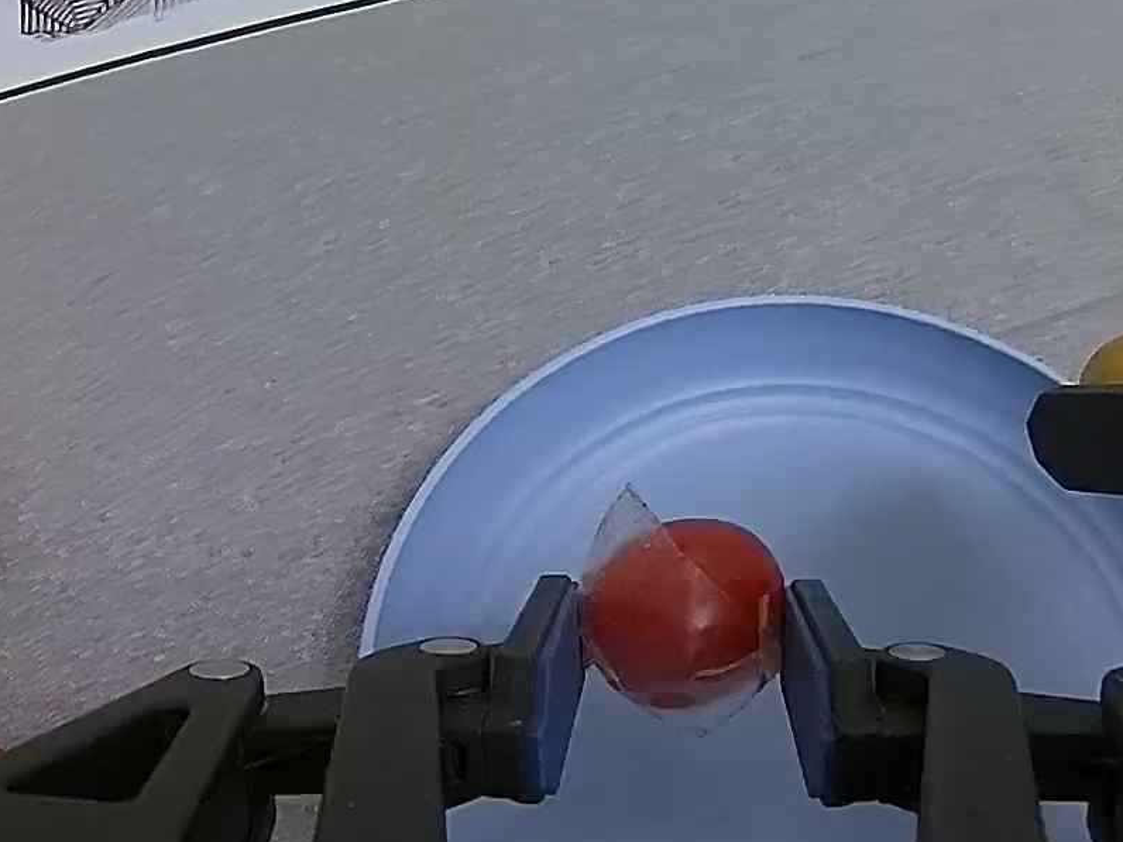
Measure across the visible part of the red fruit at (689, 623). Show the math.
True size: about 2.5 cm
Endpoints: (652, 531), (720, 697)
Size in pixels = sqrt((720 - 652)^2 + (697 - 531)^2) = 179 px
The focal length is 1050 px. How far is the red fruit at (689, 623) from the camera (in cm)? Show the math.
Distance = focal length * true size / size in pixels = 1050 * 2.5 / 179 = 14.7 cm
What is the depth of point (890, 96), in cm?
35.6
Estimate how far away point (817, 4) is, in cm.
38.5
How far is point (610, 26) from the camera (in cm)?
36.3
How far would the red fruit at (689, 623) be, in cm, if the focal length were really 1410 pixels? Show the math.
Distance = focal length * true size / size in pixels = 1410 * 2.5 / 179 = 19.7 cm
